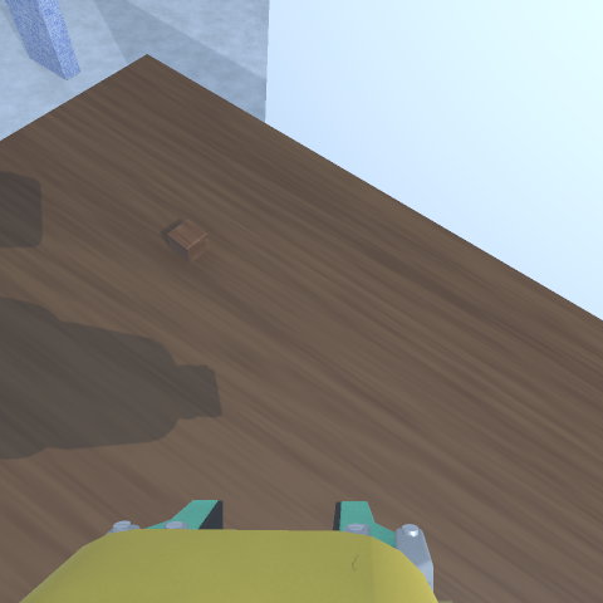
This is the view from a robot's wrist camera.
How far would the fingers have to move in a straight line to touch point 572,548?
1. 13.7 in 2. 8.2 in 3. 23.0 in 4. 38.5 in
2.
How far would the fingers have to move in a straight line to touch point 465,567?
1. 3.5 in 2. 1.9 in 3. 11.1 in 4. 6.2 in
4.
